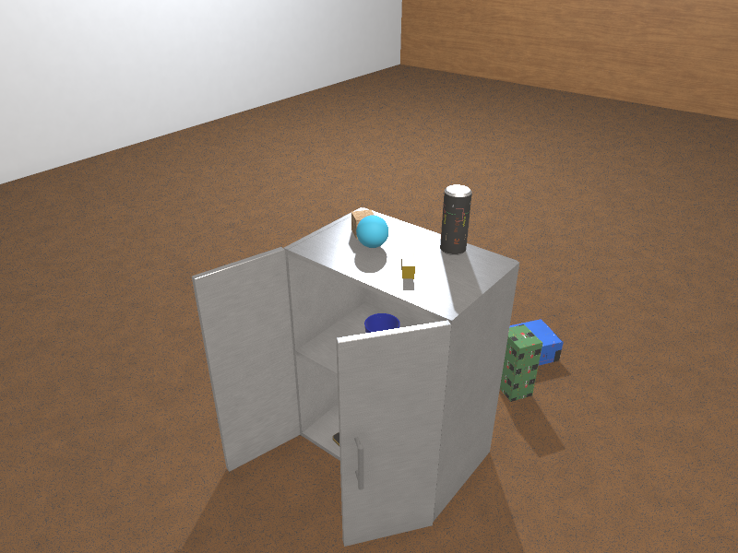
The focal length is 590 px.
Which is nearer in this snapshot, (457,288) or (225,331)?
(457,288)

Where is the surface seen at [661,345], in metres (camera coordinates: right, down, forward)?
(0.897, 0.211, 1.810)

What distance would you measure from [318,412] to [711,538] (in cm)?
91.8

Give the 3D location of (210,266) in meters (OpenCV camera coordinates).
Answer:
(-0.590, -0.036, 2.203)

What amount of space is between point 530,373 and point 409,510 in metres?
0.54

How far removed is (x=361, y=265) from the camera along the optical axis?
1155 mm

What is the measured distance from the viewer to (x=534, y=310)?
1.97m

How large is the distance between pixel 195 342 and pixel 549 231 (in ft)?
4.87

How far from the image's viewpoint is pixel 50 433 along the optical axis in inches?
58.96

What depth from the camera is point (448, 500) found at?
4.329 feet

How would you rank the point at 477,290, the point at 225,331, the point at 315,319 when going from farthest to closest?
the point at 315,319 > the point at 225,331 > the point at 477,290

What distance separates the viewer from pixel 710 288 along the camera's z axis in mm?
2087

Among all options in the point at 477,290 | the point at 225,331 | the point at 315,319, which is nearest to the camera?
the point at 477,290

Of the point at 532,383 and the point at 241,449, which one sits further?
the point at 532,383

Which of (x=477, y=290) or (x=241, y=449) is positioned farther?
(x=241, y=449)

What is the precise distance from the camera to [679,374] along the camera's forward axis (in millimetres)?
1695

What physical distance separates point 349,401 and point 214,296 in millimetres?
349

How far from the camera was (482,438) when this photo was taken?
4.469 feet

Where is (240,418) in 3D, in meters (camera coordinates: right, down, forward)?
(-0.292, 0.324, 1.341)

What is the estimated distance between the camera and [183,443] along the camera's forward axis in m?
1.47

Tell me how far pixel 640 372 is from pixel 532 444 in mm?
462

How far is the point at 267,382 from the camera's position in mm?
1346

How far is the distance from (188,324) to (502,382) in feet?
3.25
